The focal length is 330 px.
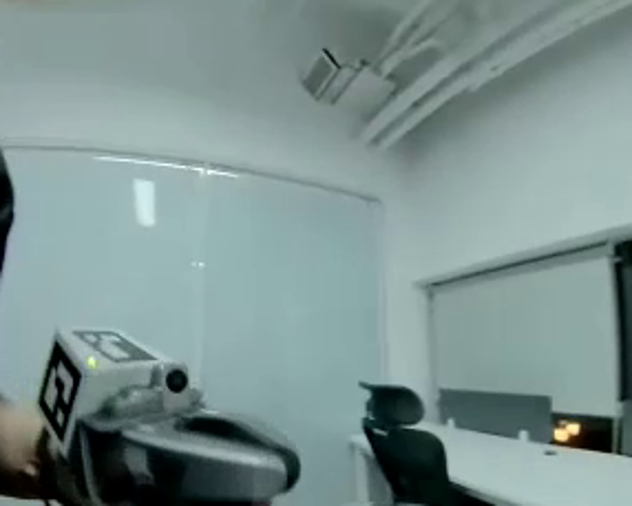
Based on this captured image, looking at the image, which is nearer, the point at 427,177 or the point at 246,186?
the point at 246,186

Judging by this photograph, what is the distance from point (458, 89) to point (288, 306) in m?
1.620

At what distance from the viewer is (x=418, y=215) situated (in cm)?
241.9

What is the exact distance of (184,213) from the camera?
179.9 cm

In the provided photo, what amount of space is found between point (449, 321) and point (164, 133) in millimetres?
2105

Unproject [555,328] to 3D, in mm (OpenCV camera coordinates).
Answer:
(1246, 346, 1416)

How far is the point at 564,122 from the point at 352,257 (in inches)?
57.60

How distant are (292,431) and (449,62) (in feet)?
7.309

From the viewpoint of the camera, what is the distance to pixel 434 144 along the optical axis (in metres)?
2.366

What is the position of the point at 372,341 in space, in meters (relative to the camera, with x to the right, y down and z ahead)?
(0.352, 0.561, 2.058)

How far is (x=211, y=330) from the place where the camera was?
1687 millimetres

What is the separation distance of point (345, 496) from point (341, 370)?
811 mm

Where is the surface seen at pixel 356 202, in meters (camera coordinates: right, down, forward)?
(0.266, -0.345, 2.269)

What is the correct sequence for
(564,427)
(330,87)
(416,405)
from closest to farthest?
(416,405) → (564,427) → (330,87)

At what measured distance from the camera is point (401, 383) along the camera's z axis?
81.52 inches

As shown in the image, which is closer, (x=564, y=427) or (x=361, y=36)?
(x=564, y=427)

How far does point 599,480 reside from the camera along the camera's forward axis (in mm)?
702

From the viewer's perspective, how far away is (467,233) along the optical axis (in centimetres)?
195.8

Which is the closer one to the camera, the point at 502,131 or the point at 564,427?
the point at 564,427

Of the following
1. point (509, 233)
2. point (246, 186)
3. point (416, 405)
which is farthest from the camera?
point (246, 186)

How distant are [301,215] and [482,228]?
1.094 meters

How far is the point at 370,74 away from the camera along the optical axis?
2.148 meters

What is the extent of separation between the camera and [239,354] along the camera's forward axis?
1.707m
